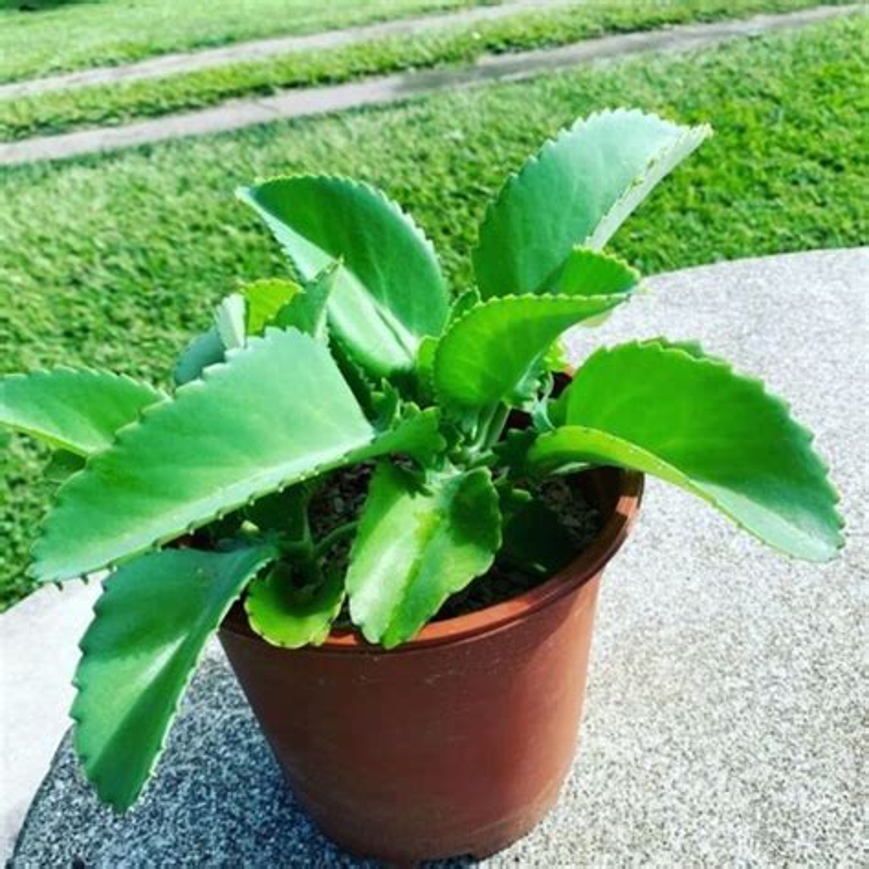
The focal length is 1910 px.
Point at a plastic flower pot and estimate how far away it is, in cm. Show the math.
Location: (440, 712)
Edge pixels: (297, 796), (638, 506)
Size in pixels = sqrt((638 - 297)^2 + (796 - 506)^2) = 448 px
Actual size ≈ 17.7 cm
Depth = focal length * actual size / size in pixels = 1910 * 17.7 / 448 = 75.5 cm
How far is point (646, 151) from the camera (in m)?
0.724
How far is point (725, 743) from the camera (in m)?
0.874
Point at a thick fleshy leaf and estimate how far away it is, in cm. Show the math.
Location: (213, 455)
Edge pixels: (33, 550), (345, 385)
Size in pixels = sqrt((345 - 33)^2 + (550 - 385)^2) = 353 px
Actual size ≈ 11.3 cm
Depth = focal length * actual size / size in pixels = 1910 * 11.3 / 353 = 61.1 cm
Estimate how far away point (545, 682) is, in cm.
76.6
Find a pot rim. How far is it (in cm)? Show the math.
Location: (508, 605)
Edge pixels: (222, 627), (629, 532)
Size in pixels = sqrt((629 - 222)^2 + (627 - 532)^2) = 418 px
Actual size ≈ 15.5 cm
Depth = focal length * actual size / size in pixels = 1910 * 15.5 / 418 = 70.8 cm
